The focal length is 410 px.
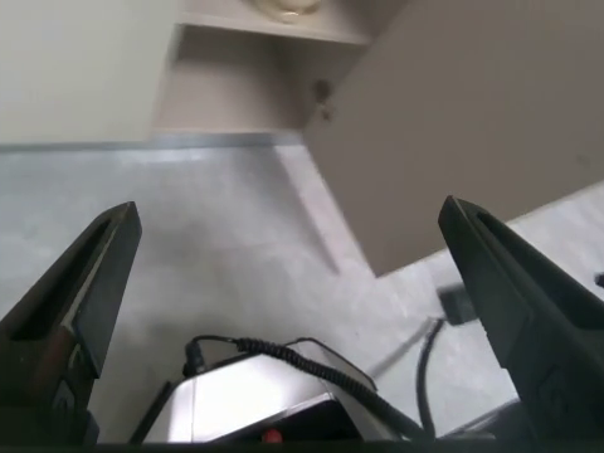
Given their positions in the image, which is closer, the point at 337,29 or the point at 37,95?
the point at 37,95

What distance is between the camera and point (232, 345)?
64.1 centimetres

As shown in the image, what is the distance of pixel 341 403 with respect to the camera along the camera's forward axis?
25.26 inches

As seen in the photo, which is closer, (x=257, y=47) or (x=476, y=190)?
(x=476, y=190)

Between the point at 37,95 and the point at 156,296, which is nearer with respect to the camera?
the point at 37,95

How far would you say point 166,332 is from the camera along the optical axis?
2.611 feet

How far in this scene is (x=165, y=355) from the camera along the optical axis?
78.0 cm

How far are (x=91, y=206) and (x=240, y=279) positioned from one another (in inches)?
14.02

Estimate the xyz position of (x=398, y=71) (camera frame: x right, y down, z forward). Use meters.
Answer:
(0.169, -0.277, 0.747)

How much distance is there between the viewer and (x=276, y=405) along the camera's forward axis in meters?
0.589

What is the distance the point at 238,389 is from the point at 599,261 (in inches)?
67.97

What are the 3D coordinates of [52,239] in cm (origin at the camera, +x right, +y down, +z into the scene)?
(-49.0, 2.6, 75.3)

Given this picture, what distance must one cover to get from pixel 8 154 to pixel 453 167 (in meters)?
0.849

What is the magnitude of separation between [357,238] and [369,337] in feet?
0.869

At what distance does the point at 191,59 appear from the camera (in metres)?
0.901

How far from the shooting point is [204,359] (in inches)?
23.64

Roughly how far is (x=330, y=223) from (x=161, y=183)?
442mm

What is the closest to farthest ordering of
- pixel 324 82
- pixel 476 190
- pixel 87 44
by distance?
pixel 87 44
pixel 476 190
pixel 324 82

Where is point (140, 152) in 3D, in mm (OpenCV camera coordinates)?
(-373, -169, 907)

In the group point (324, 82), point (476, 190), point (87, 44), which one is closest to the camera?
point (87, 44)

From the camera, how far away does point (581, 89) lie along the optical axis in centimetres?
55.3

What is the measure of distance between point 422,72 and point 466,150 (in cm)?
15.2

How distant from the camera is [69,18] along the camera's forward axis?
48.9cm
